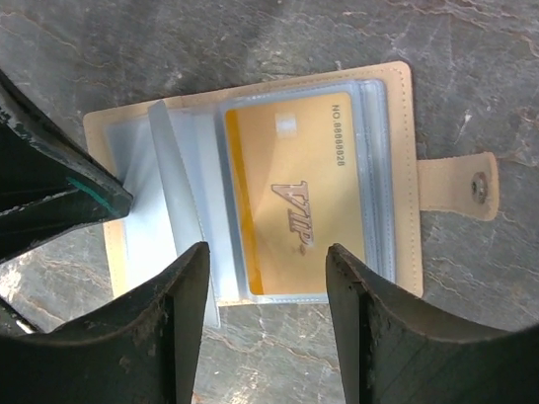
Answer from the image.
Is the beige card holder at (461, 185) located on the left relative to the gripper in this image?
no
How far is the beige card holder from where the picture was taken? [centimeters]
16.0 centimeters
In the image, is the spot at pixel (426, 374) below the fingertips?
yes
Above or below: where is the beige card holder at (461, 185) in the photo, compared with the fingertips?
above
